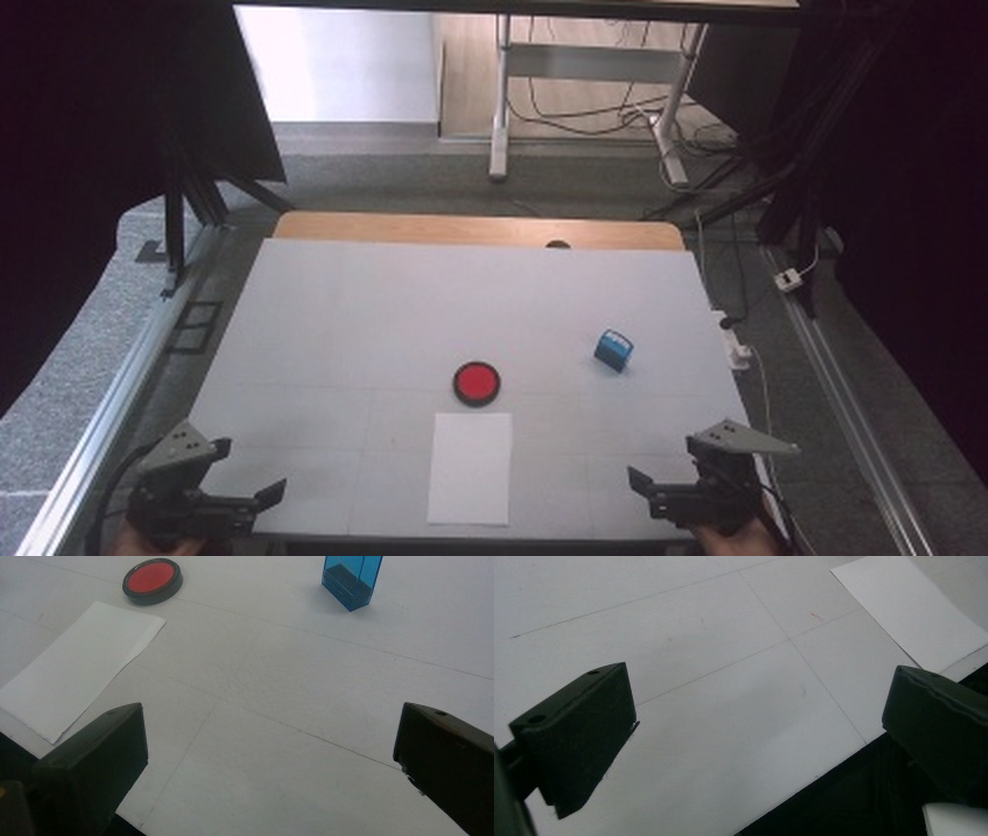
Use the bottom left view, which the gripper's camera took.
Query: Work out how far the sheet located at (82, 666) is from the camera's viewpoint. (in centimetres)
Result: The depth is 25.2 cm.
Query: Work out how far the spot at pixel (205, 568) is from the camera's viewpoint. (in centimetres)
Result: The depth is 30.3 cm.
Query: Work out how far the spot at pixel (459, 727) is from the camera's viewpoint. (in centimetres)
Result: The depth is 7.0 cm.
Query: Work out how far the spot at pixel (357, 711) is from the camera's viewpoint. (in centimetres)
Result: The depth is 18.5 cm.
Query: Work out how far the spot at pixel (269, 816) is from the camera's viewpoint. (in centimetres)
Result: The depth is 16.0 cm.
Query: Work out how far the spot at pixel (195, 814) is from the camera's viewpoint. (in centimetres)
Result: The depth is 16.8 cm.
